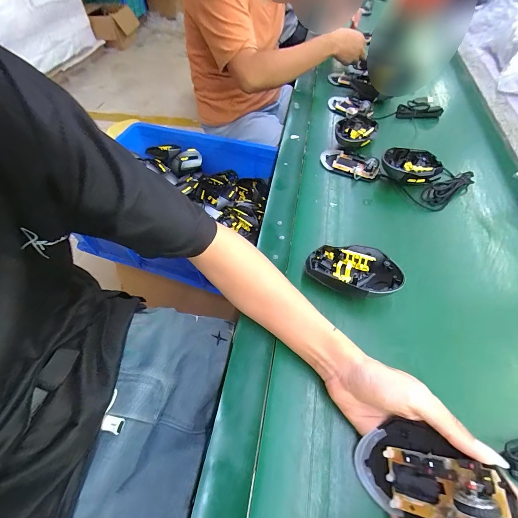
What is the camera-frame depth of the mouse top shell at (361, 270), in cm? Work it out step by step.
Opposite edges: (305, 272), (402, 272)
Physical size parallel to the image plane: about 13.0 cm
Apparent size = 402 - 305 = 97 px
Focal length: about 280 px
Distance from the camera = focal length * physical size / apparent size = 280 * 13.0 / 97 = 37.5 cm
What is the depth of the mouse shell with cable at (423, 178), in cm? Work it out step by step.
Opposite edges: (385, 151), (466, 190)
Physical size parallel to the image plane: about 15.7 cm
Apparent size = sqrt((466 - 385)^2 + (190 - 151)^2) = 90 px
Distance from the camera = focal length * physical size / apparent size = 280 * 15.7 / 90 = 48.8 cm
